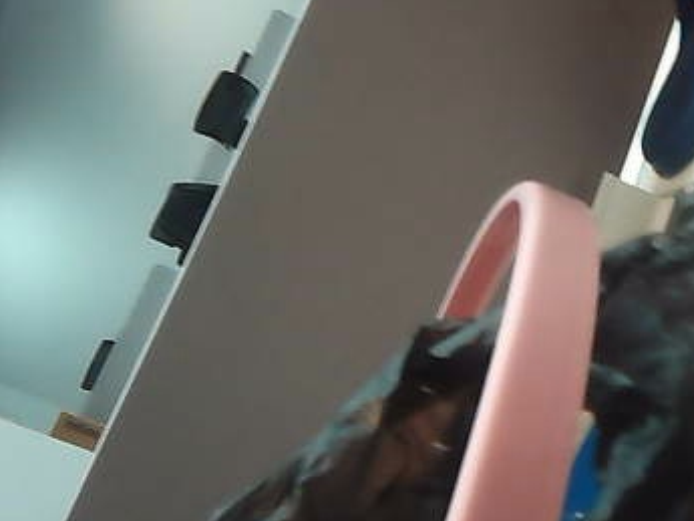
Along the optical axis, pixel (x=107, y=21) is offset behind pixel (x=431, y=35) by 4.8m.
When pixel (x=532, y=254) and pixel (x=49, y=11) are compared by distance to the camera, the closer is pixel (x=532, y=254).
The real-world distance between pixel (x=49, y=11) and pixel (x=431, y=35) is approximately 5.3m.
